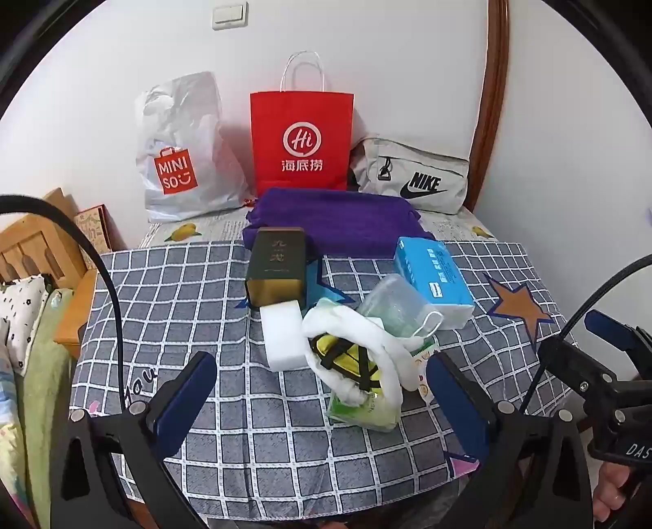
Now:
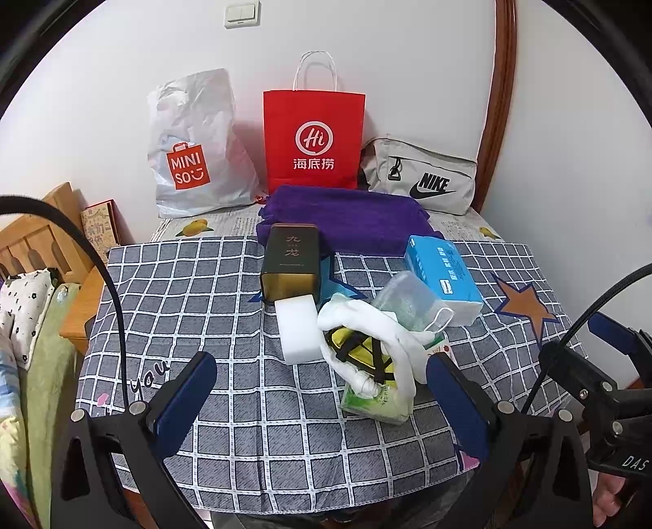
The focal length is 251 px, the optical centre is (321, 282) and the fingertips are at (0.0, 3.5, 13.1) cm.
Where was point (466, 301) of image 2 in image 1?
[456, 304]
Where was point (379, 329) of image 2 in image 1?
[364, 336]
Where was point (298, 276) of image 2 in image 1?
[284, 282]
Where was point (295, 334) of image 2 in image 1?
[280, 341]
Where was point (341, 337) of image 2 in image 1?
[326, 345]
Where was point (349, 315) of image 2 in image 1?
[334, 322]
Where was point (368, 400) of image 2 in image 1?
[354, 408]
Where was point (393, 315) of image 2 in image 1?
[379, 321]
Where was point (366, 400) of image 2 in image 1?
[353, 407]
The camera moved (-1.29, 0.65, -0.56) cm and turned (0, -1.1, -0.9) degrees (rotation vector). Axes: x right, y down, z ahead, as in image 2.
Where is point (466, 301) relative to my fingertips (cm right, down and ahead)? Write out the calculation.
Same point in image 1: (456, 304)
Lens distortion: too large to triangulate
Depth ≈ 30.6 cm
Right of the camera ≈ 20.0 cm
Down from the camera ≈ 2.6 cm
Offset = (right, down, depth) - fingertips = (20.0, 2.6, 30.6) - (0.0, 3.5, 13.1) = (20.0, -0.9, 17.5) cm
Between the fingers? no
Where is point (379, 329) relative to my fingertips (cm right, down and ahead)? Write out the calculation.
Same point in image 1: (364, 336)
Lens distortion: too large to triangulate
Depth ≈ 24.3 cm
Right of the camera ≈ 5.8 cm
Down from the camera ≈ 4.7 cm
Offset = (right, down, depth) - fingertips = (5.8, 4.7, 24.3) - (0.0, 3.5, 13.1) = (5.8, 1.2, 11.2) cm
Between the fingers? no
